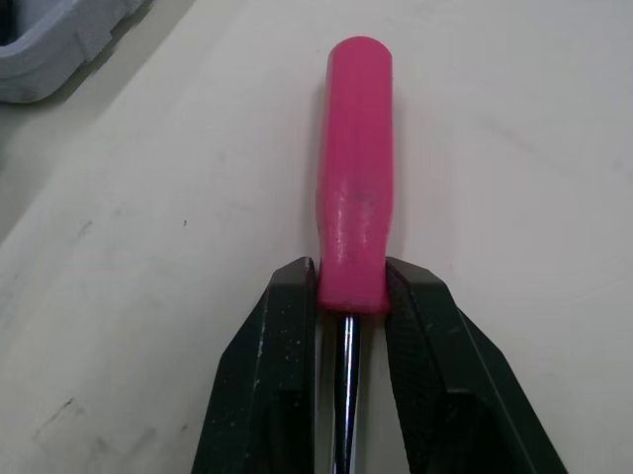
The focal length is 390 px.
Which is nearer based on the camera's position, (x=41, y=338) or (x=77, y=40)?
(x=41, y=338)

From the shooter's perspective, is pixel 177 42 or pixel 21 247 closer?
pixel 21 247

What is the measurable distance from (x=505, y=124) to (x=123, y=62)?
0.411ft

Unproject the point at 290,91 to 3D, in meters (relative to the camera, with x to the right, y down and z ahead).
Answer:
(-0.009, -0.048, 0.125)

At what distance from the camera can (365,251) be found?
3.54 inches

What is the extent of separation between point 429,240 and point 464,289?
1.6 centimetres

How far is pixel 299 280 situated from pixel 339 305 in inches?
0.48

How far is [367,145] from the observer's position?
100 millimetres

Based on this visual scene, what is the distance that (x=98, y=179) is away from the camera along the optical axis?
0.351ft

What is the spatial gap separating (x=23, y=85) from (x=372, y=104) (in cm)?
9.8

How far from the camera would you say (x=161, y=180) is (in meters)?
0.109

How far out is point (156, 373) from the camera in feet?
0.289

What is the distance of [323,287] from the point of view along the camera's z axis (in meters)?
0.087

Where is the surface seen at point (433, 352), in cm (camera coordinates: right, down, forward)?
(1.9, 1.8, 6.3)

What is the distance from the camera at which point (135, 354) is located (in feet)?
0.294

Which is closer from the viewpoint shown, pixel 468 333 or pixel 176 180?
pixel 468 333

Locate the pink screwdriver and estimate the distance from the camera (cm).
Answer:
(355,178), 9.6 cm

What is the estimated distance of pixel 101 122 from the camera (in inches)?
4.50
